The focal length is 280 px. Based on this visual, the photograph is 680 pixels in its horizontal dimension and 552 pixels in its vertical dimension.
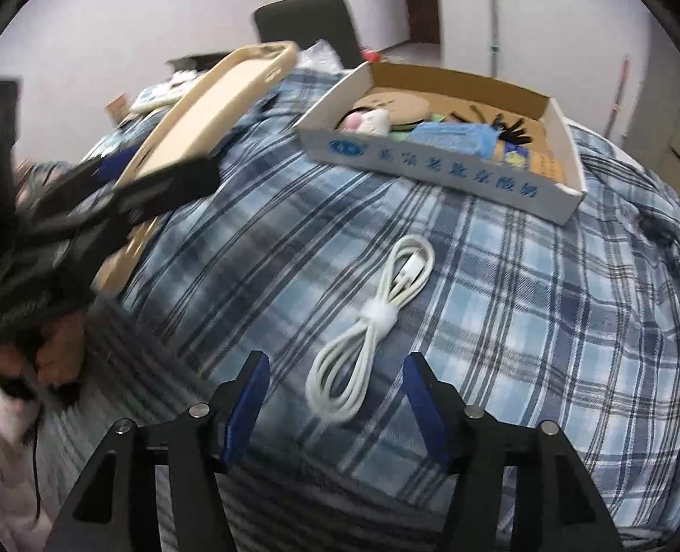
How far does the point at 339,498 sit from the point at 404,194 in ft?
0.664

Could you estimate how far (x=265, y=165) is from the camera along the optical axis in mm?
247

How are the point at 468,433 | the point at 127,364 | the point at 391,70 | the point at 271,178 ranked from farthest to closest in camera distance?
the point at 391,70 > the point at 271,178 > the point at 127,364 > the point at 468,433

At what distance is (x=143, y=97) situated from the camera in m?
0.345

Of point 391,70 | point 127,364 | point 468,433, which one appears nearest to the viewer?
point 468,433

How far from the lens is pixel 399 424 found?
12.5cm

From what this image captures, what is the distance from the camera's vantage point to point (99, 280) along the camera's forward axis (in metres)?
0.100

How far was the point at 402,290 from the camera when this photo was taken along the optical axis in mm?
162

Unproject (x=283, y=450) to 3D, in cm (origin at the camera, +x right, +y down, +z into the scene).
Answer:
(-2.8, 8.8, 11.9)

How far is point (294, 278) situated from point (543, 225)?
7.69 inches

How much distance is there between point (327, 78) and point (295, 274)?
0.282 m

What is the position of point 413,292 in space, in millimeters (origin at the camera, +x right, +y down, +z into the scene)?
(44, 10, 162)

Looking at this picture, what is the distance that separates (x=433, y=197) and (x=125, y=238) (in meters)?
0.199

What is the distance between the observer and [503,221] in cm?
18.1

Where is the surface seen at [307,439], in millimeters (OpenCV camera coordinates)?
(-17, 86, 127)

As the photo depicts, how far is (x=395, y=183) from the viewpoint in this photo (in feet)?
0.701

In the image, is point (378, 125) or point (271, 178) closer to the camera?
point (378, 125)

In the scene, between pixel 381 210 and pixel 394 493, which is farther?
pixel 381 210

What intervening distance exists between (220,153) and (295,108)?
10.4cm

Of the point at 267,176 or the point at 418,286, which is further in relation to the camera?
the point at 267,176

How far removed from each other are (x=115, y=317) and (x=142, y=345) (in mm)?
42

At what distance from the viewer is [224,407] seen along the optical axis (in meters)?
0.074

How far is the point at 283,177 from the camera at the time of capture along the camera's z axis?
0.242 metres
